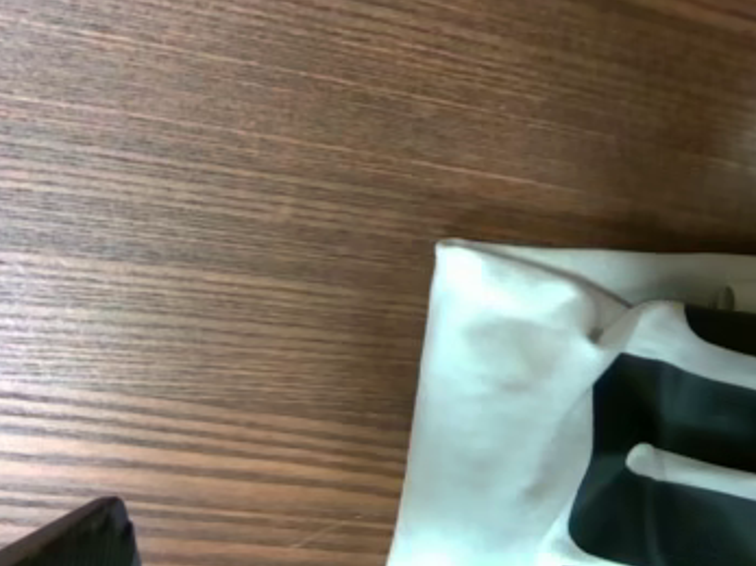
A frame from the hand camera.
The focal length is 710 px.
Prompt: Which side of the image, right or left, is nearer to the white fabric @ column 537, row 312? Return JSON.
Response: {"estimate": "right"}

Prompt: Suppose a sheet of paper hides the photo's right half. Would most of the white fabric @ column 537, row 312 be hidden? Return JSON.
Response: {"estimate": "yes"}

